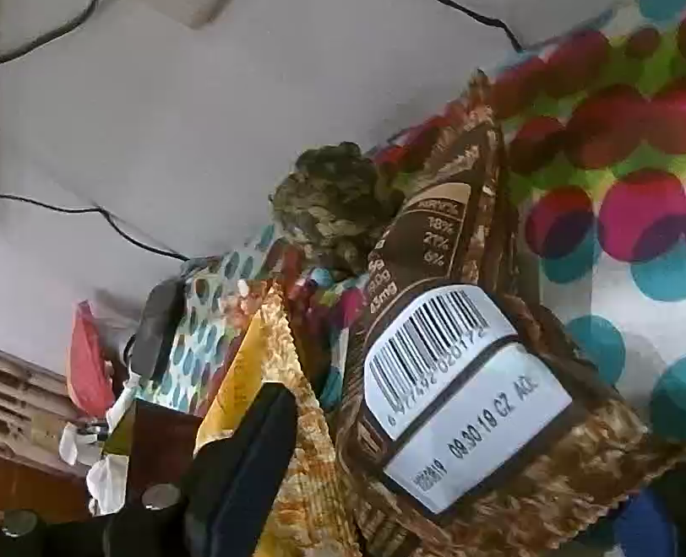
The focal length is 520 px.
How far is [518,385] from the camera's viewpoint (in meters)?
0.083

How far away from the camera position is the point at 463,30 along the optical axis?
7.74 inches

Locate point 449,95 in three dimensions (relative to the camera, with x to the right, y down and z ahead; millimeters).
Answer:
(49, -88, 234)

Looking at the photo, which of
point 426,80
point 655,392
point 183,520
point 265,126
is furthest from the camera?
point 265,126

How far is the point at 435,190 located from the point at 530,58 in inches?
4.03

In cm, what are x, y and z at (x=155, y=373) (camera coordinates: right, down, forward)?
(-19.5, 9.7, 50.6)

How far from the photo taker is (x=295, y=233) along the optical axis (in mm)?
226

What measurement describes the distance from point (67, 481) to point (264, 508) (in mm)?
3040

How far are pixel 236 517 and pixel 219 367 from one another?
0.307 m

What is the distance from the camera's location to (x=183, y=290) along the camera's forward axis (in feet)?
1.732

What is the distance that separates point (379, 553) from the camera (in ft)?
0.394

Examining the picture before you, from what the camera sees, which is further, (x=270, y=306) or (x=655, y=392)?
(x=270, y=306)

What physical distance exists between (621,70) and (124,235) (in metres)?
0.447

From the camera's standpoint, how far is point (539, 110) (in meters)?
0.176

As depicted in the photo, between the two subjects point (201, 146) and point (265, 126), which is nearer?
point (265, 126)

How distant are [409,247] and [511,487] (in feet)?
0.199

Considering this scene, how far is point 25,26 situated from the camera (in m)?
0.235

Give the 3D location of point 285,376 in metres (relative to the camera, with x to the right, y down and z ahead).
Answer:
(-0.018, 0.030, 0.156)

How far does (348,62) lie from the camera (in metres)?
0.229

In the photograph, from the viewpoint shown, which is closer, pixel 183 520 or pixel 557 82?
pixel 183 520

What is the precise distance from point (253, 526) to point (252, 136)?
252 mm

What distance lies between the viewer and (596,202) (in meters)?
0.140

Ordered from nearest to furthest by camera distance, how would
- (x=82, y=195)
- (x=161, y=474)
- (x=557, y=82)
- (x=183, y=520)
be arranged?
1. (x=183, y=520)
2. (x=557, y=82)
3. (x=161, y=474)
4. (x=82, y=195)
